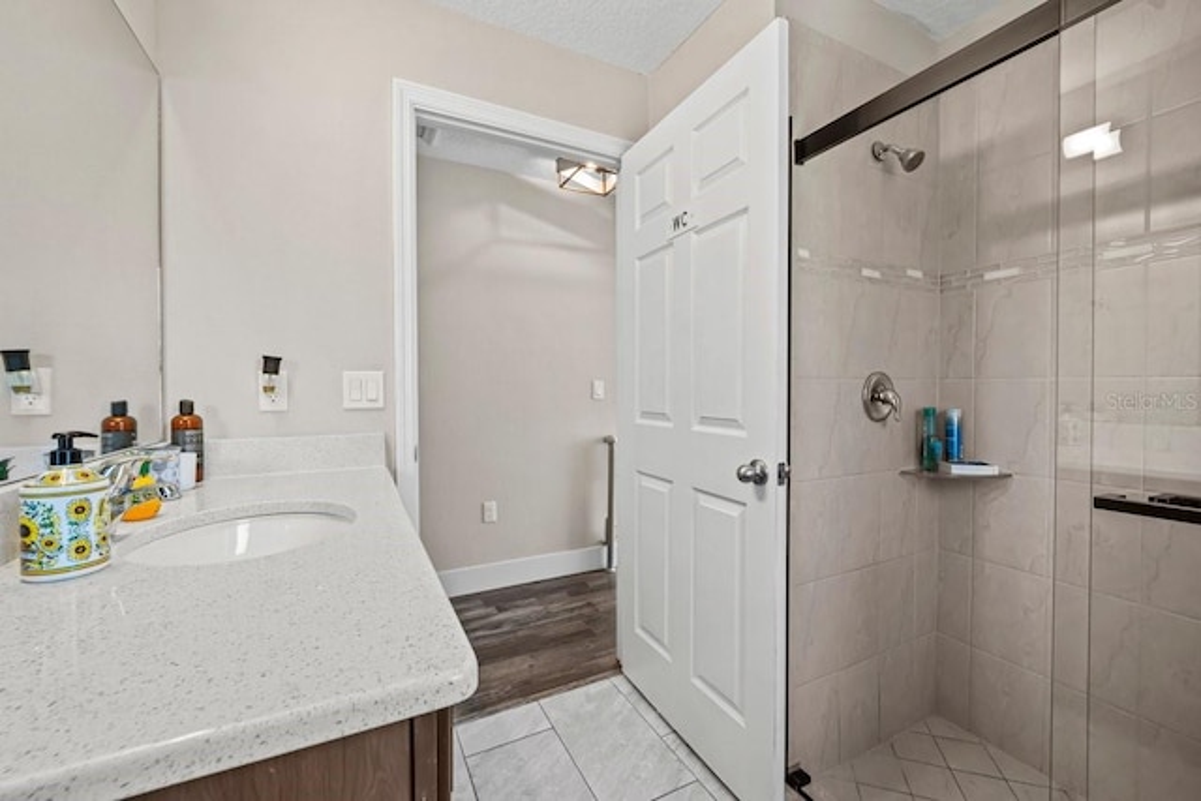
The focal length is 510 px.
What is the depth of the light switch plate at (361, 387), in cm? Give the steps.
Endpoints: (342, 390), (384, 390)
True size ~ 13.2 cm
Size in pixels = 384 - 342 = 42 px
Distance = focal length * true size / size in pixels = 510 * 13.2 / 42 = 160.3 cm
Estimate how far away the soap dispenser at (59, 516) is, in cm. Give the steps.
Endpoints: (66, 432), (64, 579)
True size ~ 19.9 cm
Size in pixels = sqrt((66 - 64)**2 + (579 - 432)**2) = 147 px
Distance = focal length * true size / size in pixels = 510 * 19.9 / 147 = 69.0 cm
